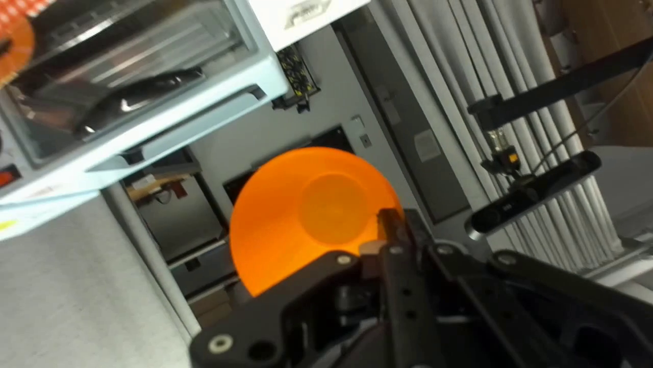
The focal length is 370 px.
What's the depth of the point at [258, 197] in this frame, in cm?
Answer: 18.2 cm
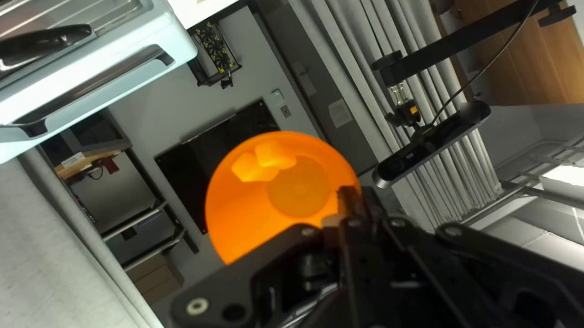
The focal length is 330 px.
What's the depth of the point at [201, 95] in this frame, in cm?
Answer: 288.4 cm
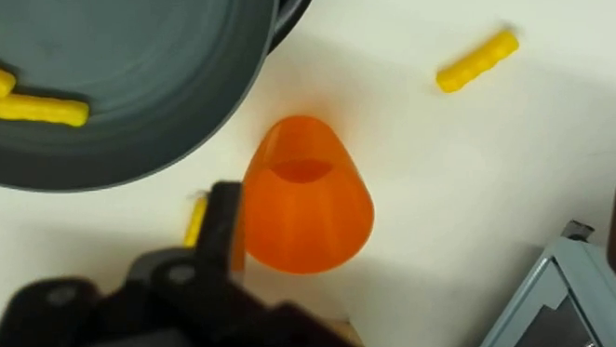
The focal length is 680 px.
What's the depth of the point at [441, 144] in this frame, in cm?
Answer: 44.9 cm
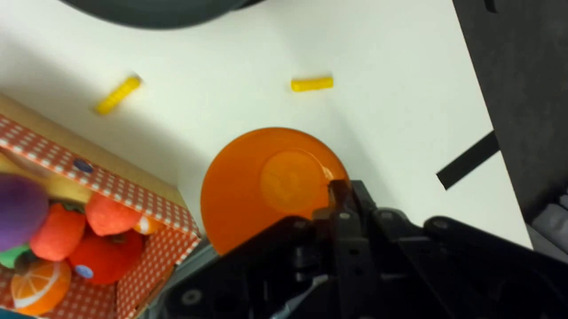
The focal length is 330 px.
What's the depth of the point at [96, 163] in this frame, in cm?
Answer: 33.6 cm
